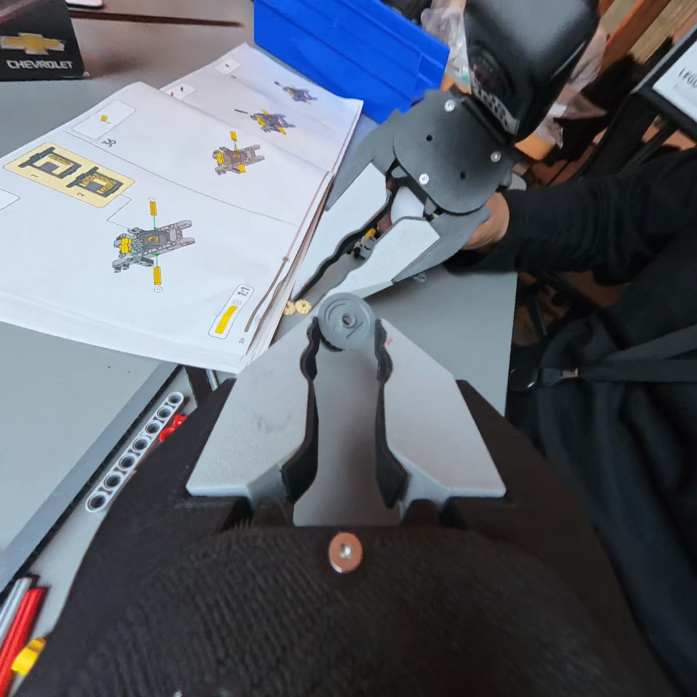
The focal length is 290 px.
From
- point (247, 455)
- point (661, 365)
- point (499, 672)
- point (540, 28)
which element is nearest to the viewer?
point (499, 672)

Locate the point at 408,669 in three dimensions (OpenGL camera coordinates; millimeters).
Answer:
(8, -42, -39)

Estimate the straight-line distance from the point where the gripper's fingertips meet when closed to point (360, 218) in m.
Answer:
0.08

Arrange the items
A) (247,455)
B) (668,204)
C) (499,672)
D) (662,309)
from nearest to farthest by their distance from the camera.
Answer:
(499,672) < (247,455) < (662,309) < (668,204)

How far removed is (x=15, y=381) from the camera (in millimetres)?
133

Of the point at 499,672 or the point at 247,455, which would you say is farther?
the point at 247,455

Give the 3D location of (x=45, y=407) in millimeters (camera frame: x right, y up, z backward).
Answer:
(-136, -27, -132)

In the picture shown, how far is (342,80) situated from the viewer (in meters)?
0.47

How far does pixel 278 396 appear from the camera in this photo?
0.09 m

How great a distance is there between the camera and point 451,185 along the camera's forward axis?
6.98 inches

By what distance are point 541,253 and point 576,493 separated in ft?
0.79

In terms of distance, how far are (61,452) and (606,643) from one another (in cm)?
18.1

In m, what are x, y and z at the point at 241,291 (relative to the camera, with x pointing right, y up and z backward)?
(-0.070, 0.037, -0.192)

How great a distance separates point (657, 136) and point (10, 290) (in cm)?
106.8

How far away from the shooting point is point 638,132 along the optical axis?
0.86 meters

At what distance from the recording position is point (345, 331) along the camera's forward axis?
0.452 ft

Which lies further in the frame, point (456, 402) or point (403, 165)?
point (403, 165)

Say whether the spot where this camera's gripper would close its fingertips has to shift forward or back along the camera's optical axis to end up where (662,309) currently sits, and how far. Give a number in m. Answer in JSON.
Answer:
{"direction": "forward", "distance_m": 0.091}

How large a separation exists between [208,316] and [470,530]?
168 millimetres

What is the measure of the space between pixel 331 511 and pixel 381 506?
2.9cm

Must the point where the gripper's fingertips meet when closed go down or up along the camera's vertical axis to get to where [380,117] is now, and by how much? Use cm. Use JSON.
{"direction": "up", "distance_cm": 36.3}

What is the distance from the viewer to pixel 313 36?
17.31 inches

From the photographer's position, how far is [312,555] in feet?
0.16

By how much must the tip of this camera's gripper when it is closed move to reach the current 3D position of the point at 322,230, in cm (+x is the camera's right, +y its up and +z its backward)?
(-1.7, 6.3, -4.1)

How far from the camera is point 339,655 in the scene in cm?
4.0

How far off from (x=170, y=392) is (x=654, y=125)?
1.31 m

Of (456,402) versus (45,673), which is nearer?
(45,673)
